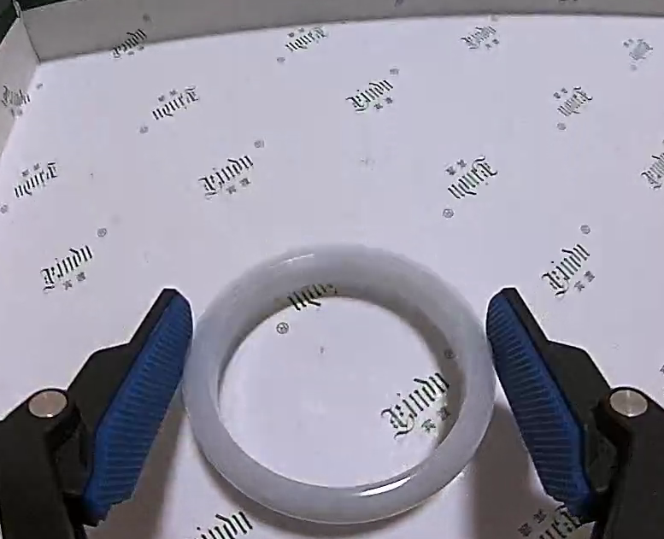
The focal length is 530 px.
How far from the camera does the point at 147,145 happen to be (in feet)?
0.559

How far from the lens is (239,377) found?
131 millimetres

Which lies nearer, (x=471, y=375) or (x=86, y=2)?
(x=471, y=375)

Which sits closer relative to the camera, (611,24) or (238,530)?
(238,530)

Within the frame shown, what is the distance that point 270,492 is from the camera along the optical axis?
0.107 m

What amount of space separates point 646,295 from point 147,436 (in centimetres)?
13.5

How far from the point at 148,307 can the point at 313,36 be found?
0.409 feet

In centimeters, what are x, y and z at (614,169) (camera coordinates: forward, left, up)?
(15.9, -9.7, 3.1)

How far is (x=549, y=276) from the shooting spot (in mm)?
142

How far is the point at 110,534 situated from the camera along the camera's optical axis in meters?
0.110

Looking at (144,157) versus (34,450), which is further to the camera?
(144,157)

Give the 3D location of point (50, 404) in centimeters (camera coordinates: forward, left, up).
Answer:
(7.1, 4.2, -2.2)

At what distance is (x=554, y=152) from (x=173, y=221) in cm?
12.6

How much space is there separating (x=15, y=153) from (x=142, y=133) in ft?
0.177

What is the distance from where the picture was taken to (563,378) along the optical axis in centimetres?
7.9

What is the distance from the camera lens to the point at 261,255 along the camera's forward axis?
0.149m

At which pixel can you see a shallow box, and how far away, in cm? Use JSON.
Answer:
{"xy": [360, 162], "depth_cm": 16.4}

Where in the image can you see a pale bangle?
(338, 380)

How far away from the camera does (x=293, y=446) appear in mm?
122
